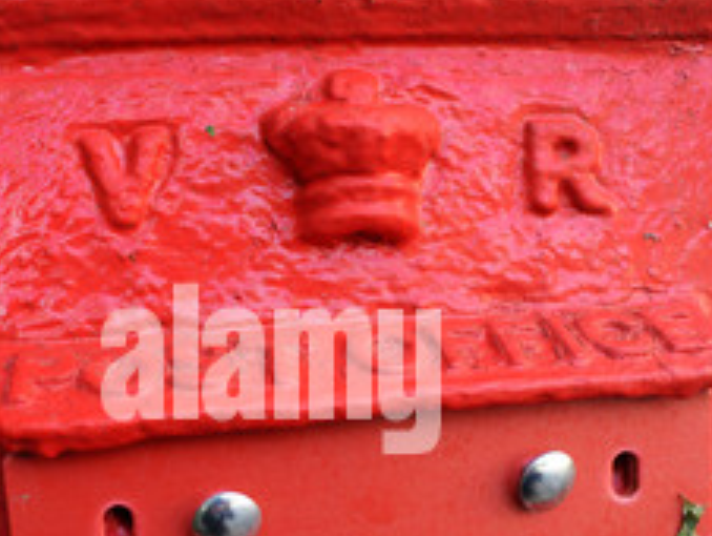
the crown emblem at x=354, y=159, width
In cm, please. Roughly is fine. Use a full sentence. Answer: Edge to edge, the crown emblem at x=354, y=159 spans 5 cm.
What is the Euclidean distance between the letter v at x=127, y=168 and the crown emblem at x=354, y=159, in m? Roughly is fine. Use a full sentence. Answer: In the real scene, the letter v at x=127, y=168 and the crown emblem at x=354, y=159 are separated by 0.06 m, point to point.
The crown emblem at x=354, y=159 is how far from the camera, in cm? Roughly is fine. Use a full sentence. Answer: The z-distance from the camera to the crown emblem at x=354, y=159 is 33 cm.
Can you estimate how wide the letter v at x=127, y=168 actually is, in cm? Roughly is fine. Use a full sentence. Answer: Edge to edge, the letter v at x=127, y=168 spans 3 cm.
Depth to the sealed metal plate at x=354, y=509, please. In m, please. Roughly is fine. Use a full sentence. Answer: The distance from the camera to the sealed metal plate at x=354, y=509 is 0.32 m.
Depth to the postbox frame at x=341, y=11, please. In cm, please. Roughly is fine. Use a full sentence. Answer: The estimated depth of the postbox frame at x=341, y=11 from the camera is 34 cm.
